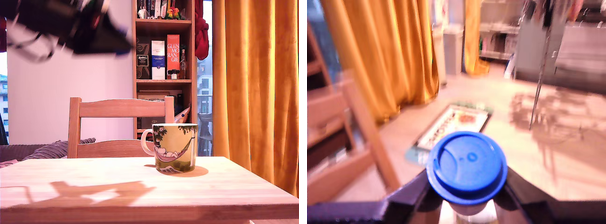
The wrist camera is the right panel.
<question>Can you estimate how wide the dark blue capsule at (467, 171) actually is? Round it.</question>
<answer>4 cm</answer>
<question>Say the depth of the dark blue capsule at (467, 171). Round it.</question>
<answer>9 cm</answer>
